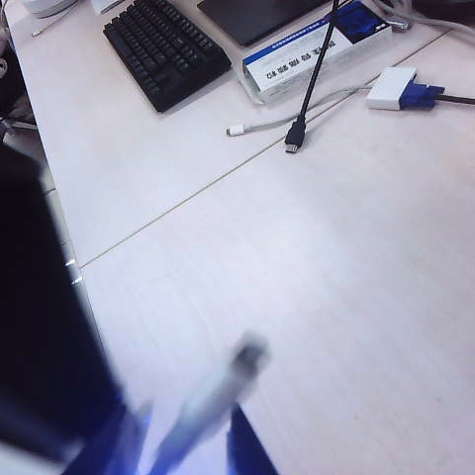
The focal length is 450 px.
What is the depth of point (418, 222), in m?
0.429
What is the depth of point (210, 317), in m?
0.450
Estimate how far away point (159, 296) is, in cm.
48.9
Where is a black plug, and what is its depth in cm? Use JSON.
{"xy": [294, 141], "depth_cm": 54.1}
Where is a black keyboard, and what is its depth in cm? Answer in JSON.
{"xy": [171, 58], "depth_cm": 72.4}
